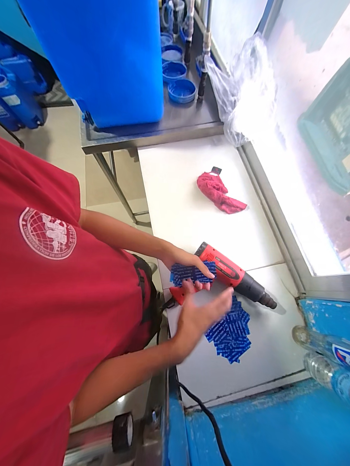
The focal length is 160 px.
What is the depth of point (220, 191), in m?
0.594
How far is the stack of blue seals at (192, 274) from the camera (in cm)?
43.5
